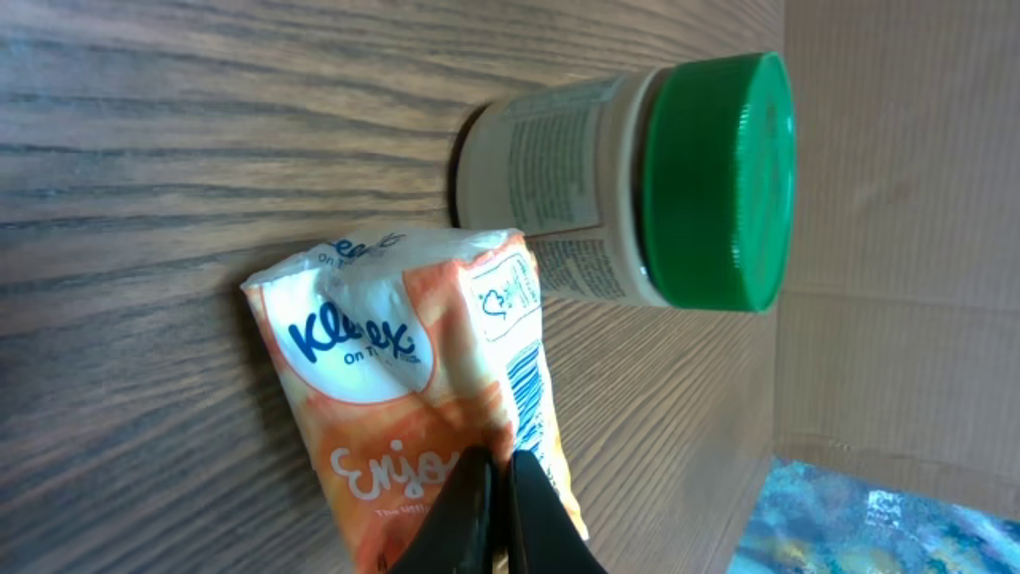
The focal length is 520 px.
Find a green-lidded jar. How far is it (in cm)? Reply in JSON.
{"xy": [635, 165], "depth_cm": 12.2}
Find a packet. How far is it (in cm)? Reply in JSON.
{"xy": [399, 311], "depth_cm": 8.8}
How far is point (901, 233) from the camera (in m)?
0.509
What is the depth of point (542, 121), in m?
0.140
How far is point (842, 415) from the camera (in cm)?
58.9
